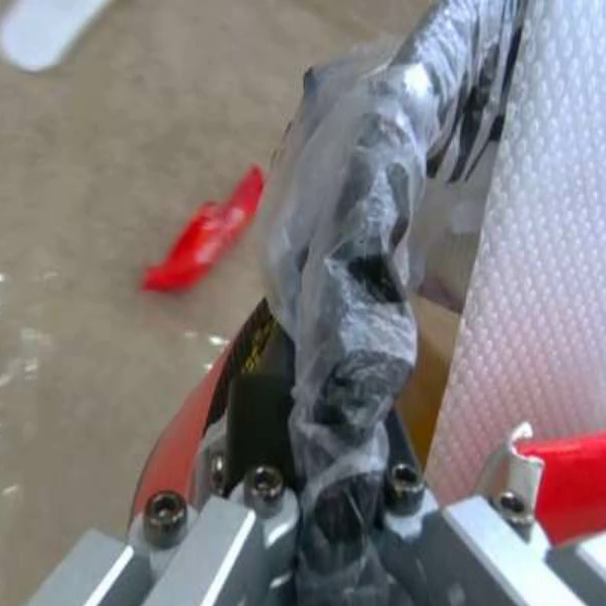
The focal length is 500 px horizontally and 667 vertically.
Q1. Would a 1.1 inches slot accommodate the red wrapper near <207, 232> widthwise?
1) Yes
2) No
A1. 2)

